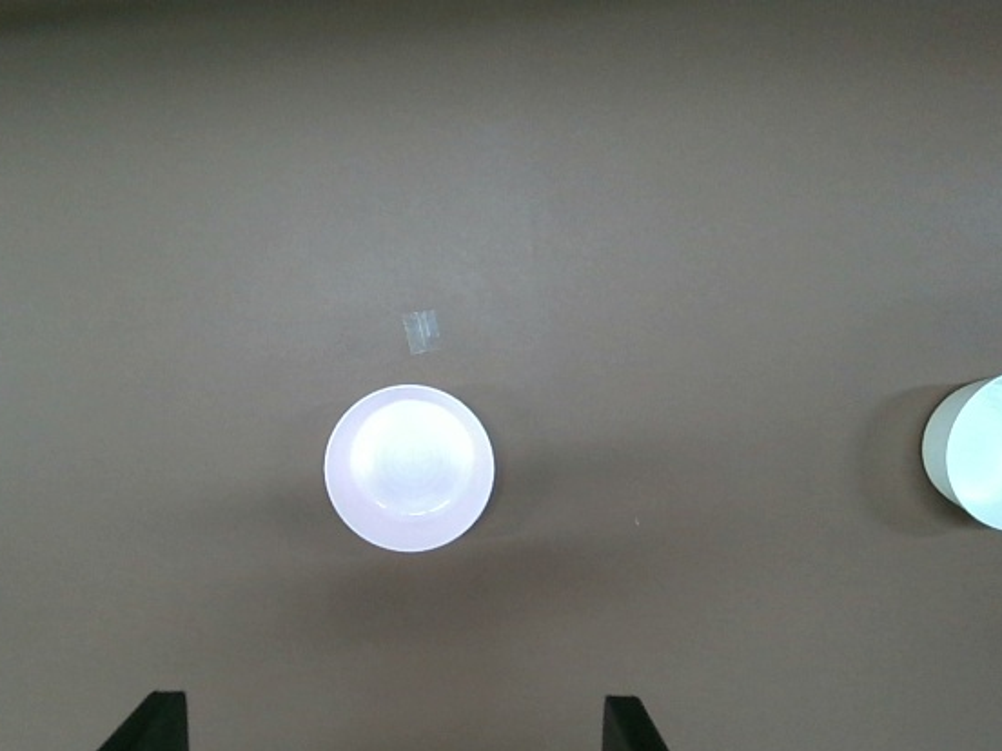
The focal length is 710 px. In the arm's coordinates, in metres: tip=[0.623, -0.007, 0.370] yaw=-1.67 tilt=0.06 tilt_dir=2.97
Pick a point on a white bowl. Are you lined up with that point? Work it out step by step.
White bowl: pixel (407, 454)
Where the gripper would land: (432, 454)
Gap right in the picture ≈ -0.018 m
Gap up in the picture ≈ 0.000 m
Picture right, in the arm's axes = (cos(yaw), sin(yaw)) = (cos(-1.67), sin(-1.67)) = (-0.099, -0.995)
Picture up, in the arm's axes = (-sin(yaw), cos(yaw)) = (0.995, -0.099)
Move = gap right * picture right + gap up * picture up = -0.018 * (-0.099, -0.995) + 0.000 * (0.995, -0.099) = (0.002, 0.018) m
Target = tip + move = (0.623, -0.007) + (0.002, 0.018) = (0.625, 0.011) m
Distance to move = sqrt(0.002^2 + 0.018^2) = 0.018 m
Lined up (within 0.02 m)? 0.018 < 0.02, so yes
